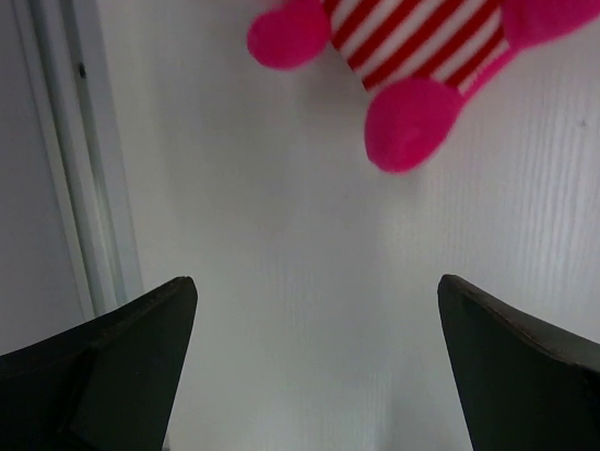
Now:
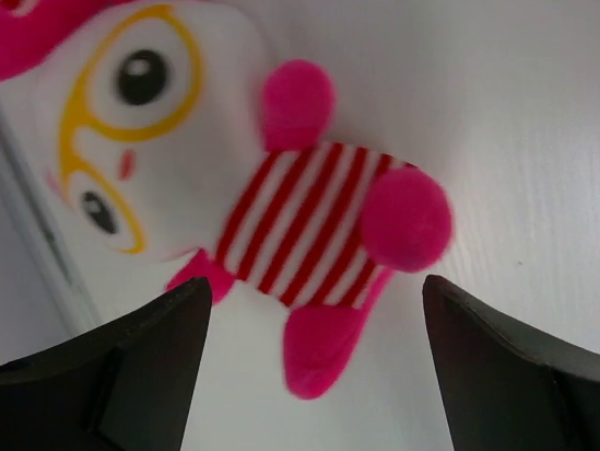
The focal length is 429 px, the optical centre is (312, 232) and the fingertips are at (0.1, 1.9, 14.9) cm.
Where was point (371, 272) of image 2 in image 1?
[491, 50]
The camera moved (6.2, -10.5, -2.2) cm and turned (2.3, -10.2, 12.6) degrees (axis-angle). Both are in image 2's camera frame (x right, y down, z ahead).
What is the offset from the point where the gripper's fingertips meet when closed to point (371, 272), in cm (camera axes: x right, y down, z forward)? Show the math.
In image 1: (491, 50)
Lens distortion: small
With the camera's turn undone = (491, 50) rotated by (-2.3, 10.2, -12.6) degrees = (536, 10)
Shift in y = 10 − 272 = -262 px
Pixels from centre = 10 − 232 = -222 px
Depth = (focal length × move down − pixels from centre × move ahead) ÷ shift = (429 × (-10.5) − (-222) × (-2.2)) ÷ (-262) = (-4504.5 − 488.4) ÷ (-262) = -4992.9 ÷ (-262) = 19.1 cm
Right of the camera = (x − centre x) × depth ÷ focal length = (371 − 312) × 19.1 ÷ 429 = 2.6 cm
Down from the camera = (y − centre y) × depth ÷ focal length = (272 − 232) × 19.1 ÷ 429 = 1.8 cm
From the fingertips = (right, down, depth) − fingertips = (2.6, 1.8, 19.1) − (0.1, 1.9, 14.9) = (2.5, -0.1, 4.2) cm
If I closed now, would that point be between the fingertips? no
